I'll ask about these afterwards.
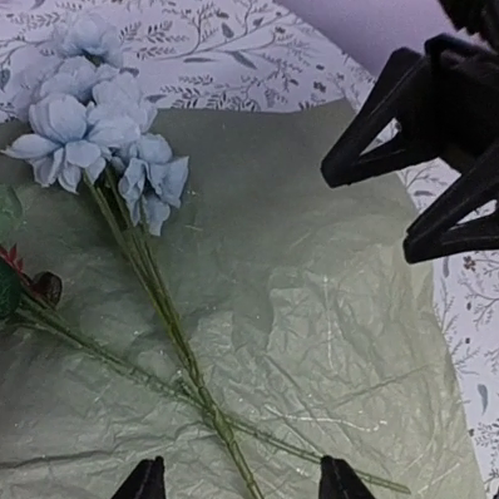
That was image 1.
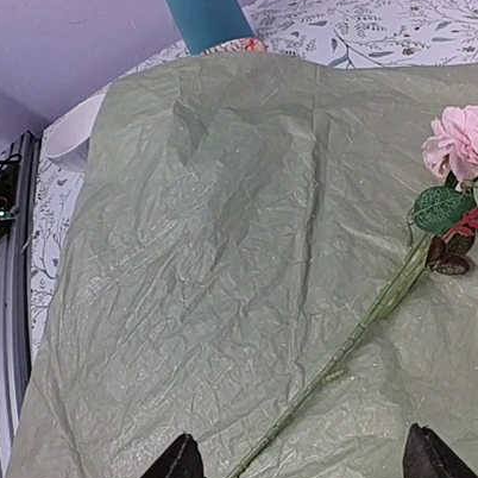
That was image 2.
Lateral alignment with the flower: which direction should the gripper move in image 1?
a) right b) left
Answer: b
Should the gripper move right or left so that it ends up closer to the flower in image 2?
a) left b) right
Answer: b
